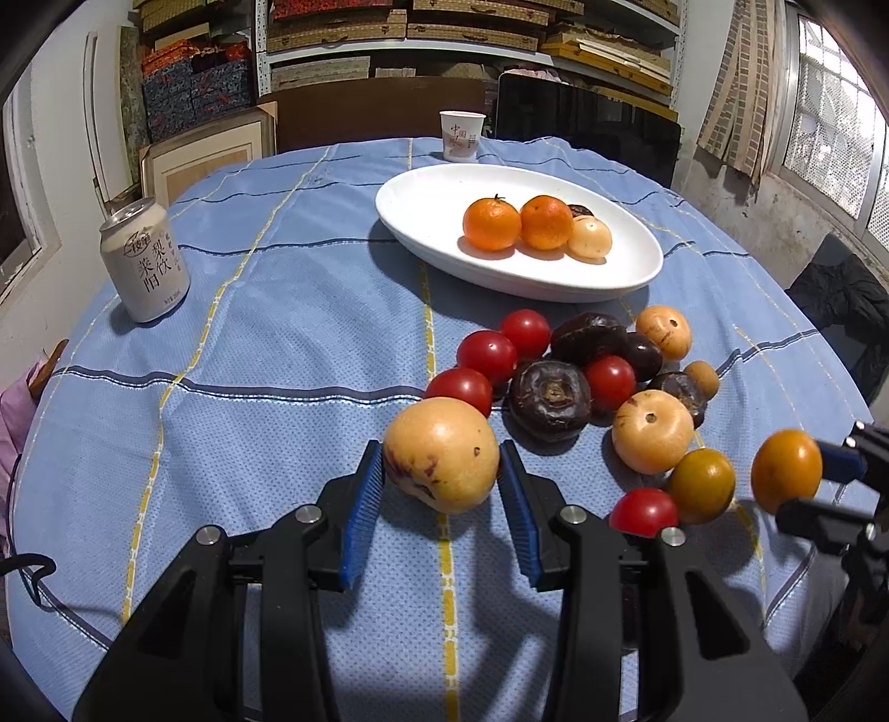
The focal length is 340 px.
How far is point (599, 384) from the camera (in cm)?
15.7
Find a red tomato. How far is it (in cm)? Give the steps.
Position in the image: (460, 389)
Edges: (433, 378), (492, 397)
Span in the image = sqrt((492 - 433)**2 + (397 - 378)**2) = 62 px
True span ~ 2.7 cm
Distance from the camera = focal length * true span / span in the image = 340 * 2.7 / 62 = 14.8 cm
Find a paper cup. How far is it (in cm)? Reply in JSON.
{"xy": [460, 134], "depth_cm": 44.0}
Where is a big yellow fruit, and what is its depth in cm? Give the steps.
Position in the image: (441, 453)
Edges: (392, 421), (494, 482)
Span in the image = sqrt((494 - 392)**2 + (482 - 421)**2) = 119 px
True span ~ 3.9 cm
Distance from the camera = focal length * true span / span in the image = 340 * 3.9 / 119 = 11.1 cm
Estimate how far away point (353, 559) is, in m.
0.07
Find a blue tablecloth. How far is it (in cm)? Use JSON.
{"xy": [277, 345], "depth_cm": 19.0}
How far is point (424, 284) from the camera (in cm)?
23.7
